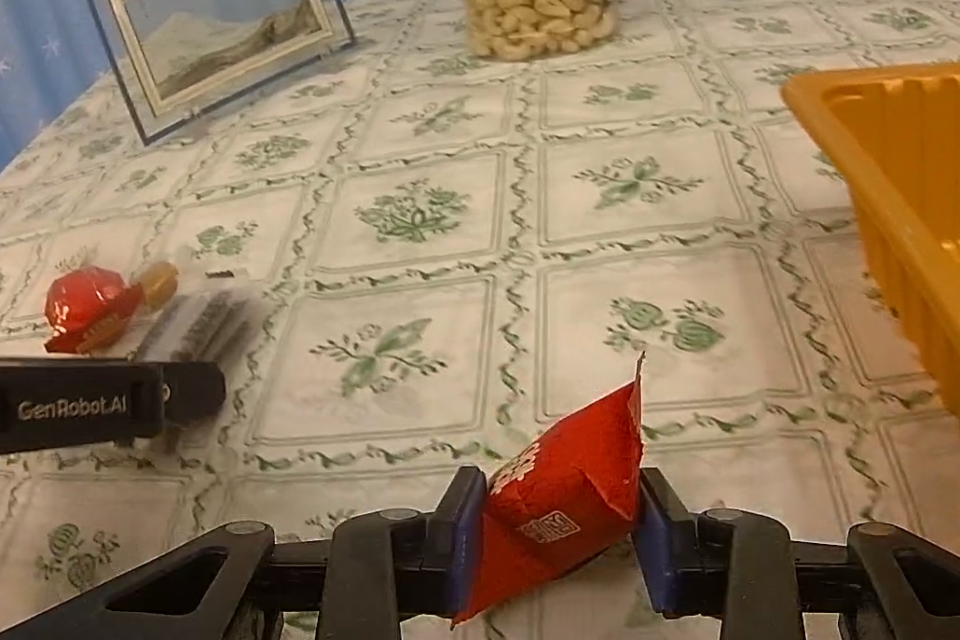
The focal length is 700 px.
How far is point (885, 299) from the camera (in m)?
0.22
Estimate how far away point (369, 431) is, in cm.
21.2
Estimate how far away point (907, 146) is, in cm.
21.8
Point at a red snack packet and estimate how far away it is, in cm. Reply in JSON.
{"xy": [560, 502], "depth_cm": 12.5}
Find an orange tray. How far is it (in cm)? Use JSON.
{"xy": [913, 268], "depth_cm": 14.1}
